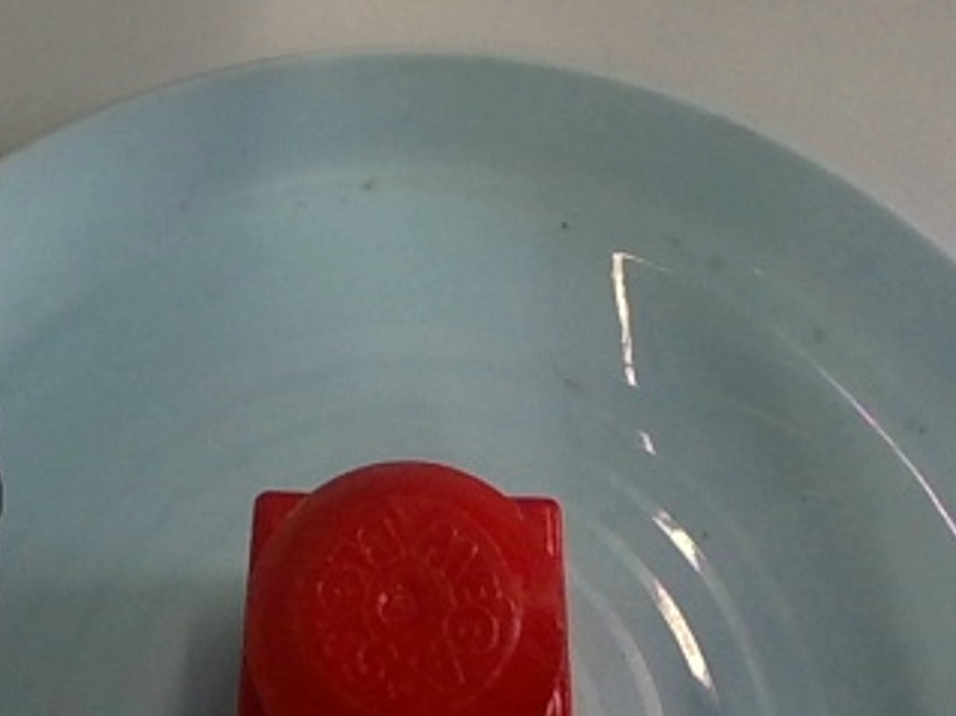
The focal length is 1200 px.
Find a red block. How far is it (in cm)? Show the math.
Location: (404, 663)
Edge pixels: (246, 648), (570, 659)
Size in the image = √((570 - 246)² + (659 - 648)²) = 324 px
Real size ≈ 2.7 cm
Depth = focal length · real size / size in the image = 1200 · 2.7 / 324 = 10.0 cm
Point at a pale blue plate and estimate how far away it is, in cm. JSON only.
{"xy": [308, 257], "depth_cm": 17.4}
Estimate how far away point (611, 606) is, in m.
0.15
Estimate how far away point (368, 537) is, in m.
0.10
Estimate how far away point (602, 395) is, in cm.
16.3
